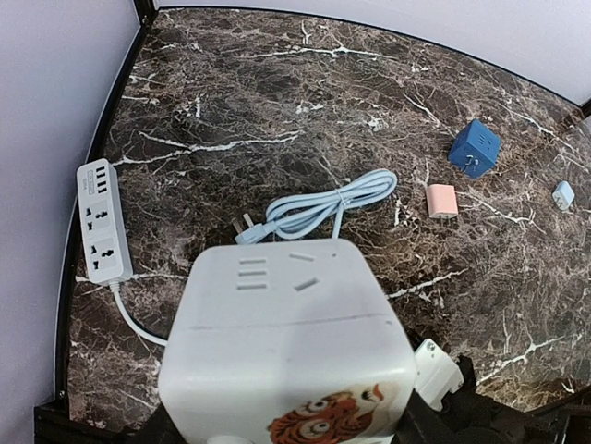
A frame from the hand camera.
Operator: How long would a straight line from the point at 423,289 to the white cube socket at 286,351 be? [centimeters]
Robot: 38.4 cm
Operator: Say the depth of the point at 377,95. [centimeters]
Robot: 47.5 cm
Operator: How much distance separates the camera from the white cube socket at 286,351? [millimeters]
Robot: 60 mm
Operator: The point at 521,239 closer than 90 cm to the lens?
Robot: yes
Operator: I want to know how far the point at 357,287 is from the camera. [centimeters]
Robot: 7.9 cm
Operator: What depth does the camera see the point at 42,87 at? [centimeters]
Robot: 29.0 cm
